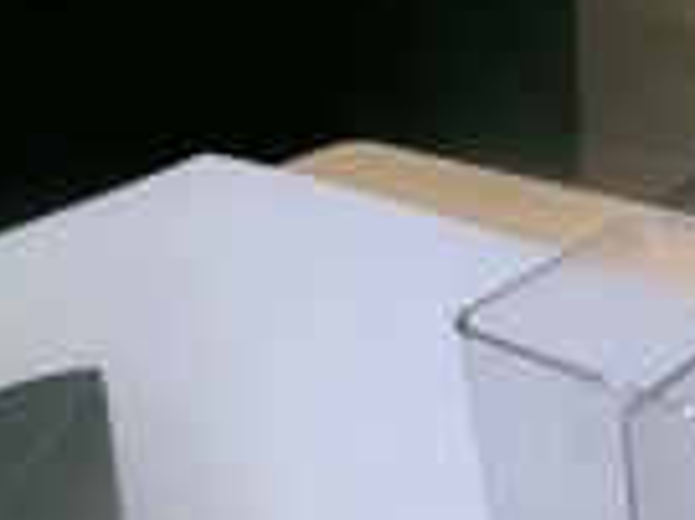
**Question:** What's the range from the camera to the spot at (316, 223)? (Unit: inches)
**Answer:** 21.5

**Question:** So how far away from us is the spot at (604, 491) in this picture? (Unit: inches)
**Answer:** 7.6

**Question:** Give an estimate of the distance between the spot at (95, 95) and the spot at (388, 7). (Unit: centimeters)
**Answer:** 40.7

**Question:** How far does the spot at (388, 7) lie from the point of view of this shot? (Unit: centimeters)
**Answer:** 158.7

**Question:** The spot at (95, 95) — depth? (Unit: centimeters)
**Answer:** 149.5

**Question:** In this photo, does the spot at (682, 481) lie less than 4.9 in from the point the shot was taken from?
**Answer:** no

